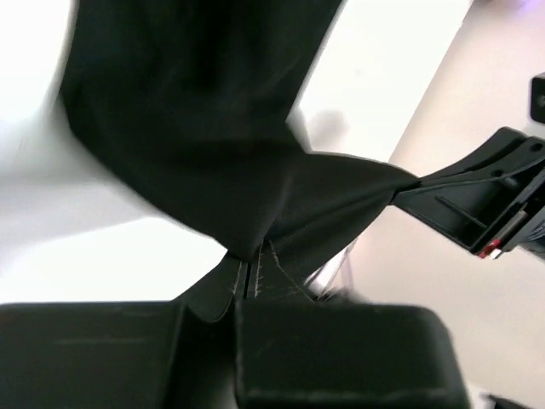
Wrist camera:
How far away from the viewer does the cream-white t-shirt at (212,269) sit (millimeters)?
This photo doesn't show any cream-white t-shirt.
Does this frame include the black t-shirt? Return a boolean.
True
